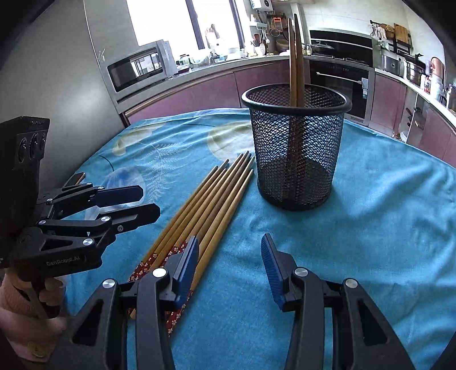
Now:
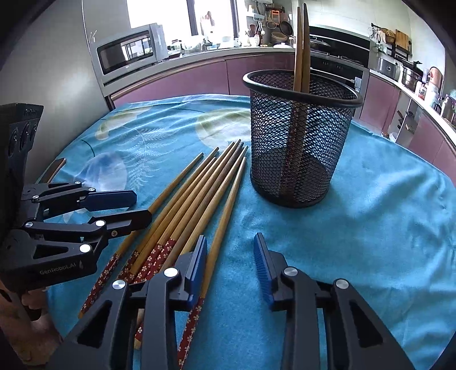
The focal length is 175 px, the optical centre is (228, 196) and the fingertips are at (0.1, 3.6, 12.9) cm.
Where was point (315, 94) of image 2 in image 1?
[310, 104]
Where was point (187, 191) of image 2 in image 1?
[200, 200]
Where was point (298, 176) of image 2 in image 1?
[297, 180]
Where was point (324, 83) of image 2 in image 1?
[319, 92]
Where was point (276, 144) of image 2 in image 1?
[277, 153]
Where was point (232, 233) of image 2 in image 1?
[240, 235]
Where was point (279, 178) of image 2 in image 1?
[281, 184]
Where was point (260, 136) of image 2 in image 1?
[263, 147]
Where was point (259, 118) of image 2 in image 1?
[260, 130]
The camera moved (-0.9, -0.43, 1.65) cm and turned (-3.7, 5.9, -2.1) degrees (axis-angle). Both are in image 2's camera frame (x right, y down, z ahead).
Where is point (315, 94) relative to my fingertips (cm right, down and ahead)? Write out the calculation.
Same point in image 1: (310, 104)
Lens distortion: too large to triangulate
Depth ≈ 12.6 cm
Right of the camera ≈ 7.9 cm
Down from the camera ≈ -9.4 cm
From the fingertips = (right, down, depth) - fingertips = (7.9, -9.4, 12.6) - (0.1, 3.6, 12.9) = (7.8, -13.0, -0.3) cm
Would the fingertips close on that exact spot? no
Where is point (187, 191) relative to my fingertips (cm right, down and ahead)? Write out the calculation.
Same point in image 1: (200, 200)
Lens distortion: small
Corrected for the turn = (200, 200) rotated by (3.7, -5.9, 2.1) degrees = (181, 187)
Shift in x = 181 - 187 = -6 px, too small to triangulate
Depth ≈ 16.5 cm
Right of the camera = (x - centre x) · depth / focal length = (187 - 228) · 16.5 / 175 = -3.9 cm
Down from the camera = (y - centre y) · depth / focal length = (191 - 196) · 16.5 / 175 = -0.5 cm
From the fingertips = (right, down, depth) - fingertips = (-3.9, -0.5, 16.5) - (0.1, 3.6, 12.9) = (-4.0, -4.1, 3.6) cm
Would the fingertips close on that exact spot? no
